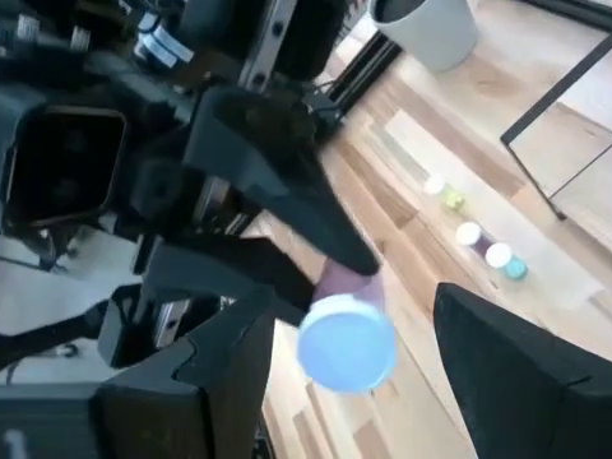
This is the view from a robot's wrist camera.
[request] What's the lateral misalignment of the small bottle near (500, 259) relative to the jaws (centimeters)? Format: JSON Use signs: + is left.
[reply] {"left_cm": -18.2}
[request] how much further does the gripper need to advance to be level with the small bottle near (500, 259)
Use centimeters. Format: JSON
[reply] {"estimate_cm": 30.6}
